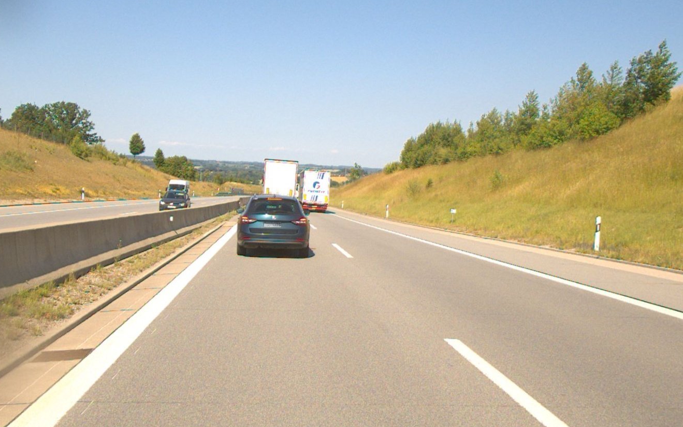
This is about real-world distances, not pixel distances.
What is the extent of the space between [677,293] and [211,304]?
812cm

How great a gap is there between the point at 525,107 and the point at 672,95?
64.3ft

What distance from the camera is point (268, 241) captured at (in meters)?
18.5

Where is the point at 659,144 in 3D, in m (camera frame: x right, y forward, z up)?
(14.76, 39.72, 3.07)

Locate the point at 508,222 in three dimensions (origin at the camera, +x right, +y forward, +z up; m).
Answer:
(8.26, 42.01, -0.39)

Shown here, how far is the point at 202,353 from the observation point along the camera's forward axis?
319 inches

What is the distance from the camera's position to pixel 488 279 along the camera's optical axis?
16.2 metres

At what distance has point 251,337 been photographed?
29.4ft

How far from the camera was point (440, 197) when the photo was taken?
70.1 meters

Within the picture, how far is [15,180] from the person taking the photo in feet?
216

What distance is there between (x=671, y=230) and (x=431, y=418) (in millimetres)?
21708

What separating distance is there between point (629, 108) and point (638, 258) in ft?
126

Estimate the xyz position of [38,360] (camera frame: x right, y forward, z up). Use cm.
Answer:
(-291, 790, -135)

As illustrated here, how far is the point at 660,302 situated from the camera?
13.3 metres

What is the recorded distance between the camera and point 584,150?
173 ft

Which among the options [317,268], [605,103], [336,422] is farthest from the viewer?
[605,103]

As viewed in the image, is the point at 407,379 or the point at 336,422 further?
the point at 407,379

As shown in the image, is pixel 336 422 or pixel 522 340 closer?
pixel 336 422

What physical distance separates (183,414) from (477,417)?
206 cm

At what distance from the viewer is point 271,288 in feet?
45.0

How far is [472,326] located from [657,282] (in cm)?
809

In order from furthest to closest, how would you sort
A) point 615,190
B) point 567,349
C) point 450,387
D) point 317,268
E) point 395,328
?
point 615,190 → point 317,268 → point 395,328 → point 567,349 → point 450,387

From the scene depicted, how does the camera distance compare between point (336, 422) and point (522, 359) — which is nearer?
point (336, 422)
